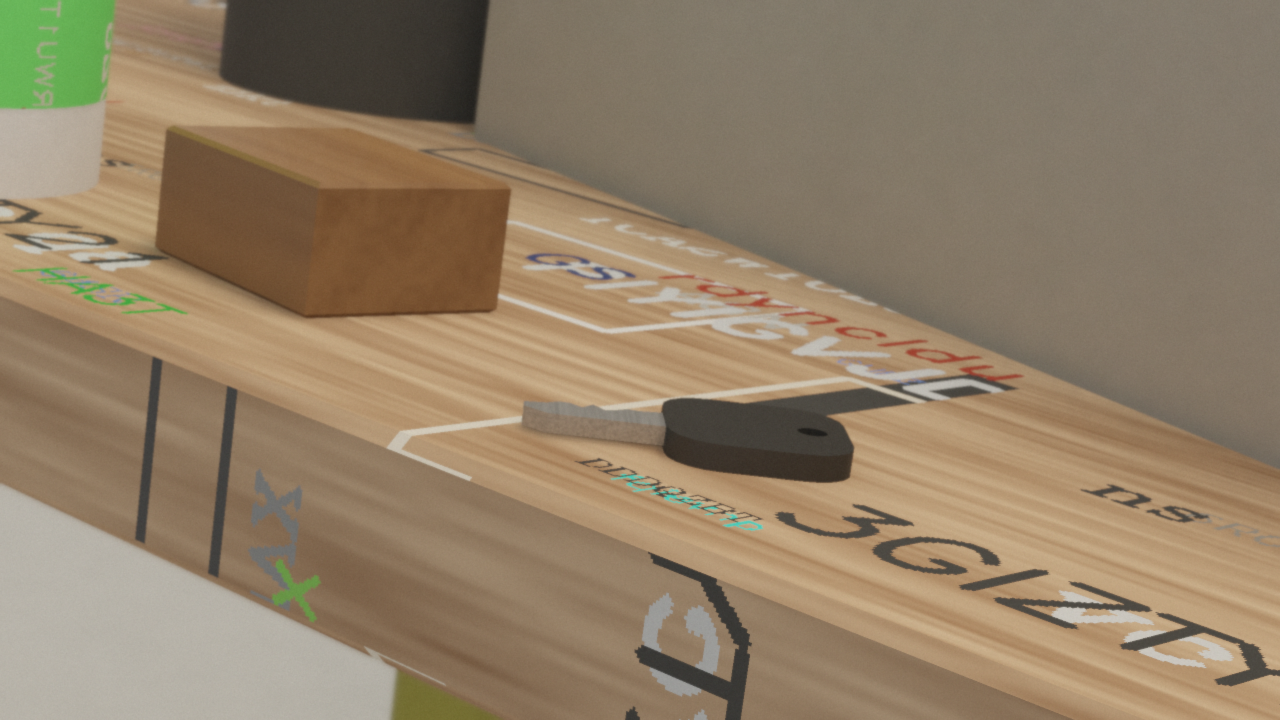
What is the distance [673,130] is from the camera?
1.749 feet

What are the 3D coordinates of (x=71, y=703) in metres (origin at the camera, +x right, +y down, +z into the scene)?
(-0.513, 0.310, 2.583)

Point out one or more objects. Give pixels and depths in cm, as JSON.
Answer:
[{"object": "block", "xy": [332, 221], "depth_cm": 41.0}]

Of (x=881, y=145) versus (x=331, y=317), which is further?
(x=881, y=145)

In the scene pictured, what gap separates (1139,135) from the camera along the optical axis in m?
0.424

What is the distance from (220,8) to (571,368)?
0.387 m

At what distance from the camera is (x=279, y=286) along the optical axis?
0.416 metres

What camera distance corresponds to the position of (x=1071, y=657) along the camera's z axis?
0.302 meters

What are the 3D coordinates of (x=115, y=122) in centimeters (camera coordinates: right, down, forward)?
(-10.2, -4.6, 55.9)

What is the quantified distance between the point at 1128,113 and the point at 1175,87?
11mm

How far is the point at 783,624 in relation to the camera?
0.314 m

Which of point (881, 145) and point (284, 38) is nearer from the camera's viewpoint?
point (881, 145)

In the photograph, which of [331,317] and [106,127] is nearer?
[331,317]

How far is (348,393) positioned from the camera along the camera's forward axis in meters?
0.372

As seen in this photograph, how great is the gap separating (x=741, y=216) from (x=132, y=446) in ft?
0.510

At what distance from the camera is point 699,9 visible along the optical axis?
52.5cm

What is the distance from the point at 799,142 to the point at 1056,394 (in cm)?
8.9

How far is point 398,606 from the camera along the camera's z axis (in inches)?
14.04
